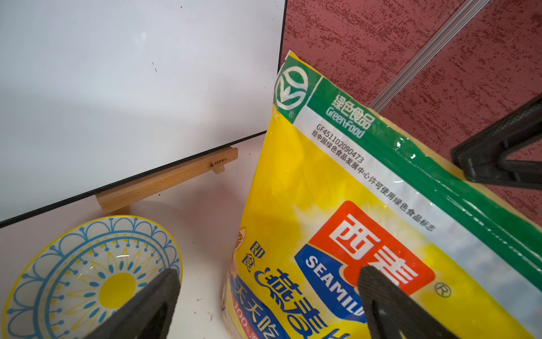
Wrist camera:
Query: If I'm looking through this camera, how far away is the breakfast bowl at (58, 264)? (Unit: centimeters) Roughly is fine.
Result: approx. 18 cm
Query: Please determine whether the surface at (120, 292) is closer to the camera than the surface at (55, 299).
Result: no
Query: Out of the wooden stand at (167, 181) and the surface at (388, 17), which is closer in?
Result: the wooden stand at (167, 181)
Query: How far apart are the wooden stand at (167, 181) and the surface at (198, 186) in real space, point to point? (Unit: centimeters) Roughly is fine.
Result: approx. 7 cm
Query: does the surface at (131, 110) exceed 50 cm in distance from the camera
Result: no
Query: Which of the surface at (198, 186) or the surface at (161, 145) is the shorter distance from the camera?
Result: the surface at (161, 145)
